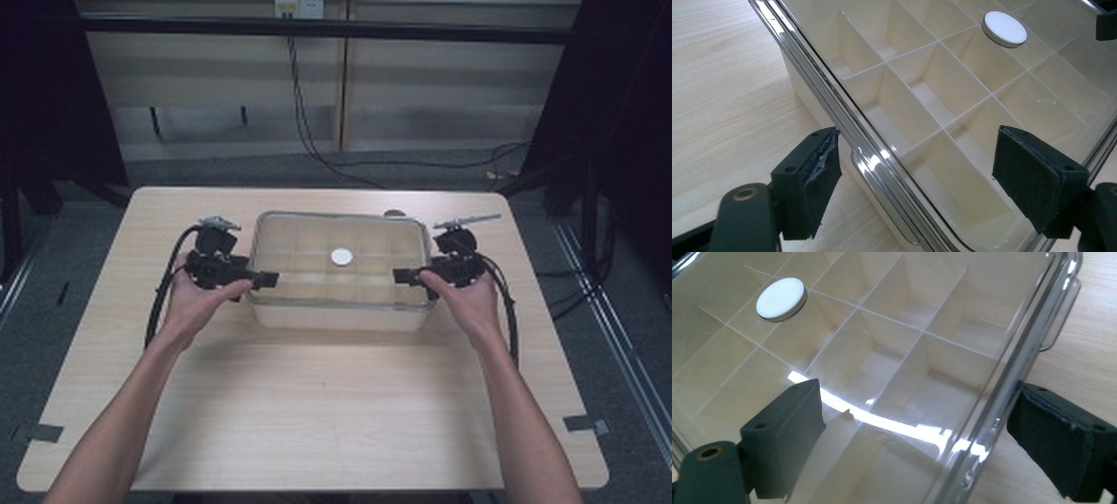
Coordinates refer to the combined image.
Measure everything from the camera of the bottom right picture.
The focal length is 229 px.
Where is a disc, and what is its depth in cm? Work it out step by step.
Position in the image: (781, 298)
Edges: (757, 312), (805, 288)
Apparent size = √((805 - 757)² + (312 - 288)²) = 54 px
Actual size ≈ 3.5 cm
Depth = focal length · actual size / apparent size = 229 · 3.5 / 54 = 14.8 cm
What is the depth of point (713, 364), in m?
0.21
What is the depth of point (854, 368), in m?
0.19
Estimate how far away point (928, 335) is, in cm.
14.3
